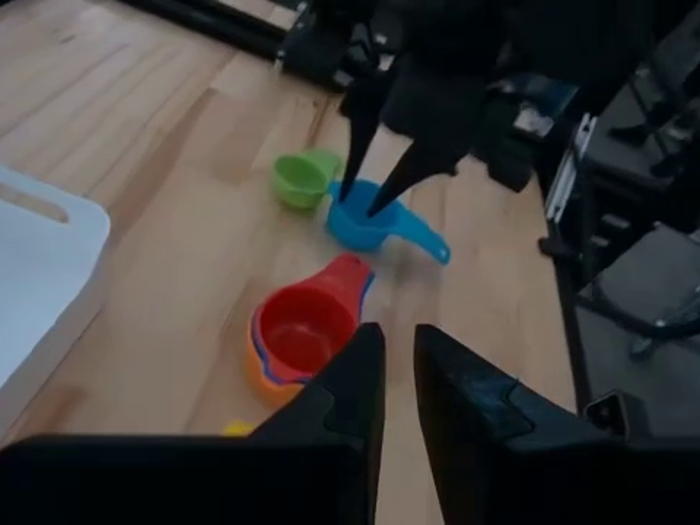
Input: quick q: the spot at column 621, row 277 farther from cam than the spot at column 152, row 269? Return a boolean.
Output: True
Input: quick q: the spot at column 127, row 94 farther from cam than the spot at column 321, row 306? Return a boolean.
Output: True
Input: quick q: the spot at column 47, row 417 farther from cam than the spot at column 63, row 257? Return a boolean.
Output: False
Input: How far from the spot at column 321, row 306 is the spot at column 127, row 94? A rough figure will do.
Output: 36 cm
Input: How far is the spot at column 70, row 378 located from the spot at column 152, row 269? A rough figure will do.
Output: 11 cm
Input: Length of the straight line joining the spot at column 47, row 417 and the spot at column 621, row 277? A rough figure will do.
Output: 240 cm
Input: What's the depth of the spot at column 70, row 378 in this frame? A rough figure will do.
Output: 33 cm
